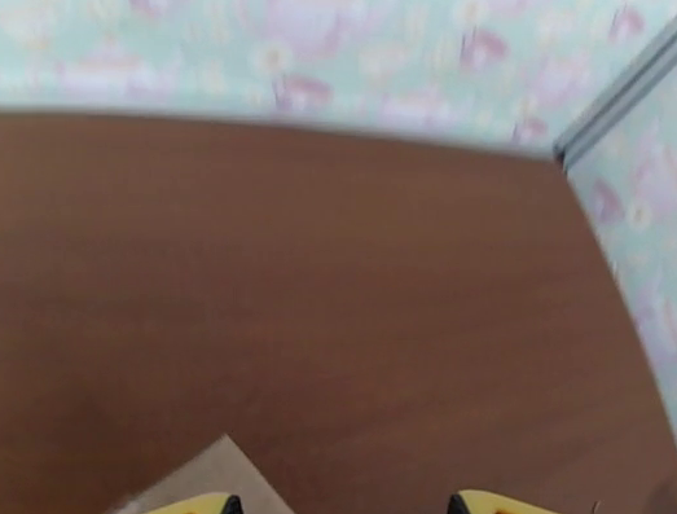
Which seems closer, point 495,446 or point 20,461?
point 20,461

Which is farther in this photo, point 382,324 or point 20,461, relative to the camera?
point 382,324

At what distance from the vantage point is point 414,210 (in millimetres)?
492

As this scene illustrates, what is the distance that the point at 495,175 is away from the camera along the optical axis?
57.5 centimetres

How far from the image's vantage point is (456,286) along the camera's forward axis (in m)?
0.47

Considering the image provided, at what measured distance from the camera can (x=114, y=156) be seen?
385mm

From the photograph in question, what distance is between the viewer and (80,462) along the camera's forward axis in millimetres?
272

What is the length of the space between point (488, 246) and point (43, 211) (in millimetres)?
389

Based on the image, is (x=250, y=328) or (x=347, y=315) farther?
(x=347, y=315)

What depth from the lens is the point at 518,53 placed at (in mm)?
532

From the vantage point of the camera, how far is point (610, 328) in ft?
1.76

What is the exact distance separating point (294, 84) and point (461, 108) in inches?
8.08

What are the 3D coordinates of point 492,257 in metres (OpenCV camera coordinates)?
(0.146, 0.001, 0.506)

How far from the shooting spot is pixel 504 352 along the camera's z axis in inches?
17.78

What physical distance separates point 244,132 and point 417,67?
191 millimetres

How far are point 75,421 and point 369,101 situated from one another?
16.26 inches

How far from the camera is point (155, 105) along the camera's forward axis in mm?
463

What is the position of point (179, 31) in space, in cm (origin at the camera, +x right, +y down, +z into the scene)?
(-13.1, -18.2, 40.4)

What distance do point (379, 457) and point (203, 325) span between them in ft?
0.48

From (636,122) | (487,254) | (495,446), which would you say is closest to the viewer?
(495,446)

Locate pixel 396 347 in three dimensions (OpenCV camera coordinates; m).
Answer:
(0.043, 0.068, 0.407)

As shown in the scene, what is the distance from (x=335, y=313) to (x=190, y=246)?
11.5 cm

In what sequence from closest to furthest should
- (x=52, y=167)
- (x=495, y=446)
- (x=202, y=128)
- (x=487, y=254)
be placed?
(x=52, y=167) < (x=495, y=446) < (x=202, y=128) < (x=487, y=254)
